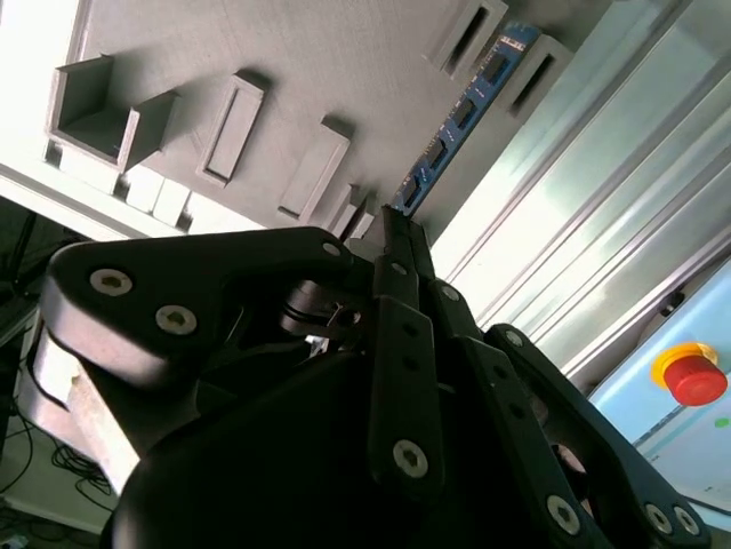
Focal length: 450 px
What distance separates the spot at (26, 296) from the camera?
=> 957 millimetres.
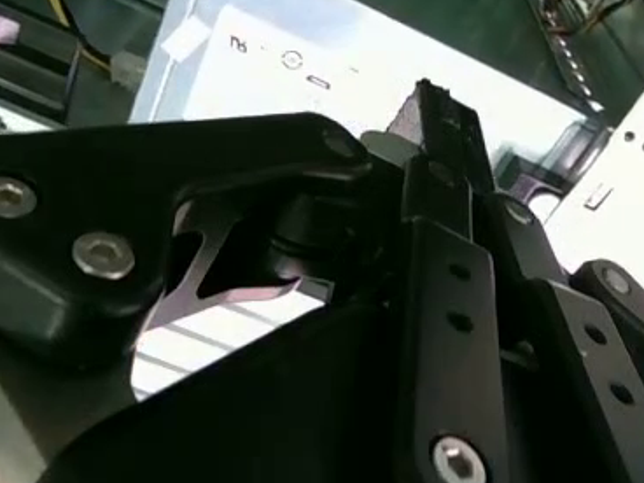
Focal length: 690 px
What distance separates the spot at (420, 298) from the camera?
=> 84 millimetres.
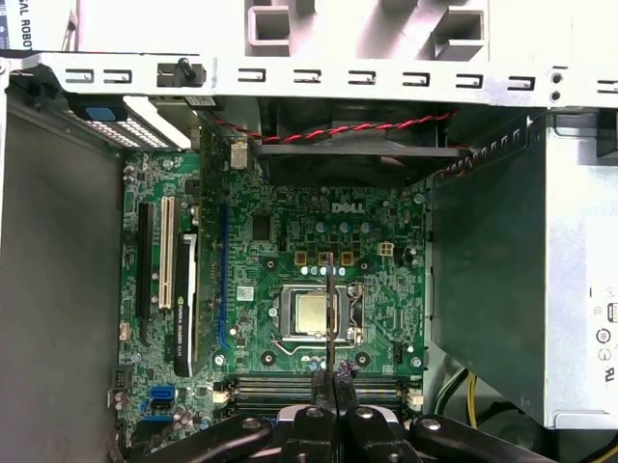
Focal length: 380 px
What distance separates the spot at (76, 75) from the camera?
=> 150 millimetres.
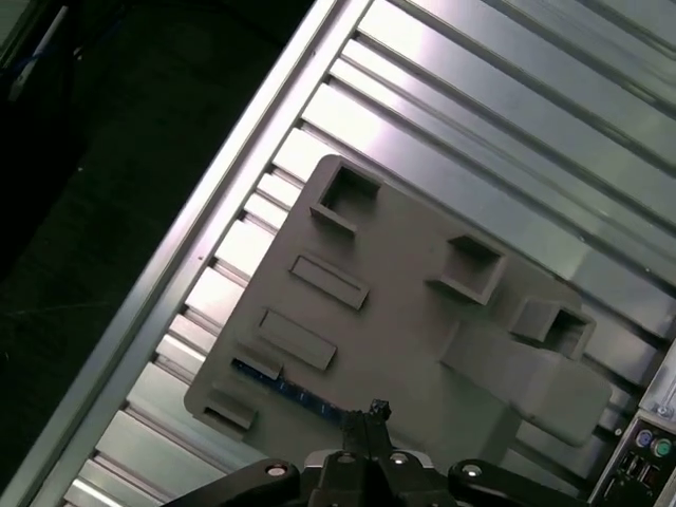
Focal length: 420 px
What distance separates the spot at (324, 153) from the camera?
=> 305 millimetres.
